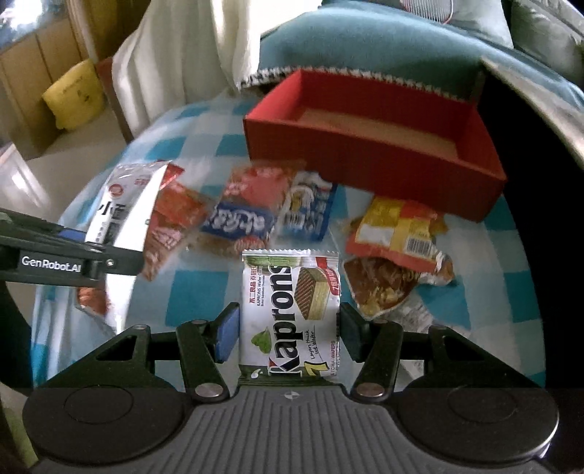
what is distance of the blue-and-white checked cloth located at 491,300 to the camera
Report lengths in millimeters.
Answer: Around 204 mm.
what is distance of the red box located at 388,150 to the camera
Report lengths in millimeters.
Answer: Around 235 mm.
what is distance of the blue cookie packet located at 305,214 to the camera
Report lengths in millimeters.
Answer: Around 251 mm.
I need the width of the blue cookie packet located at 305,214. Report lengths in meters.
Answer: Around 0.045 m.
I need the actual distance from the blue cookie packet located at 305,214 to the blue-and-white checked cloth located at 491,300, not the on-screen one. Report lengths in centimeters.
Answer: Around 20.0 cm.
